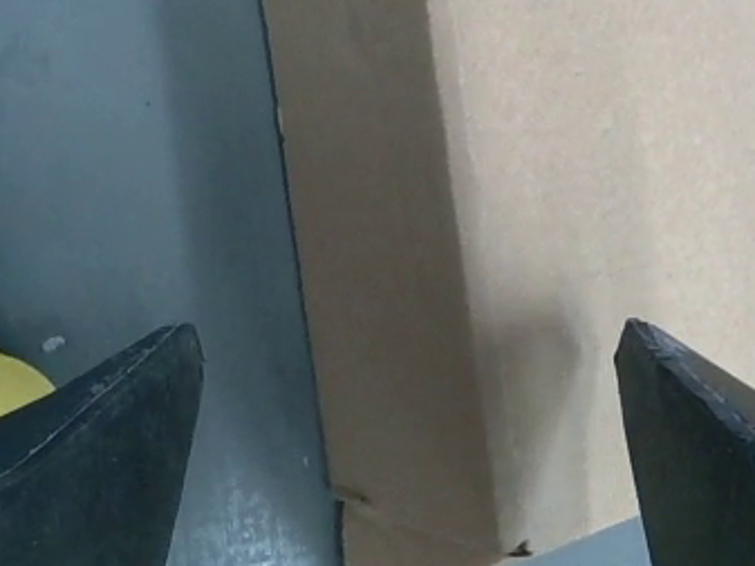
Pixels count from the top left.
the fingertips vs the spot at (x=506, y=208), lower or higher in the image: Lower
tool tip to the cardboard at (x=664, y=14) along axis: 0.069 metres
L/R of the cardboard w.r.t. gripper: Right
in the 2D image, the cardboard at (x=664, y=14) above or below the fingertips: Above
